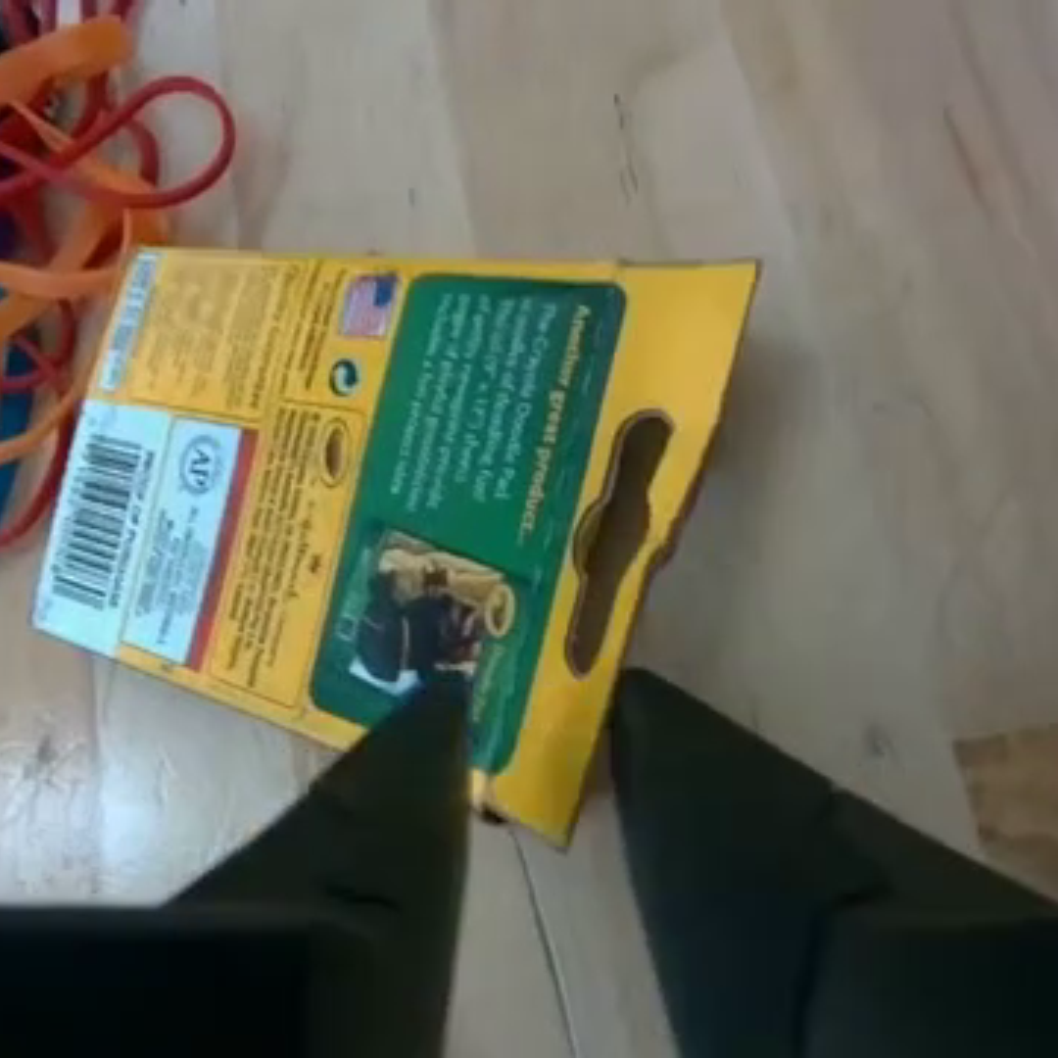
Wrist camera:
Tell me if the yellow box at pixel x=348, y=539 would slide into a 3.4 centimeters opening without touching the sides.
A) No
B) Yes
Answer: A
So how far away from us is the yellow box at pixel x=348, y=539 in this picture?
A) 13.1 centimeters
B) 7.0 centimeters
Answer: A
